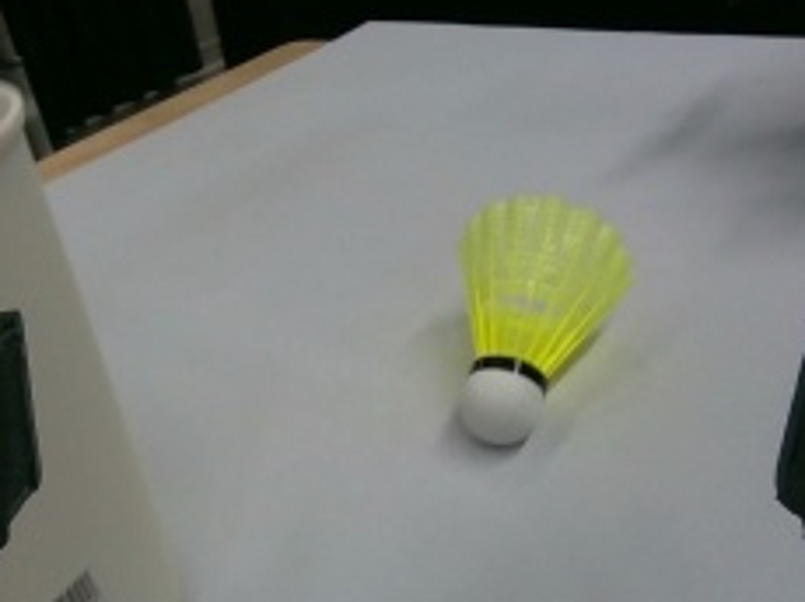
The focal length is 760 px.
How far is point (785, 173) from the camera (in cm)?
38.5
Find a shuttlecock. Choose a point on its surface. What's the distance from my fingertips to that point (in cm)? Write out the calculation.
Where the fingertips would meet: at (400, 365), depth ≈ 11.4 cm
Shuttlecock: at (544, 257), depth ≈ 26.5 cm
Ahead = object depth − fingertip depth = 26.5 − 11.4 = 15.1 cm
Right of the fingertips ≈ 6.3 cm
Down from the fingertips ≈ -2.8 cm
Total distance = √(ahead² + right² + down²) = √(15.1² + 6.3² + (-2.8)²) = 16.6 cm
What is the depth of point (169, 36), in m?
2.89
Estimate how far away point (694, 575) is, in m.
0.21
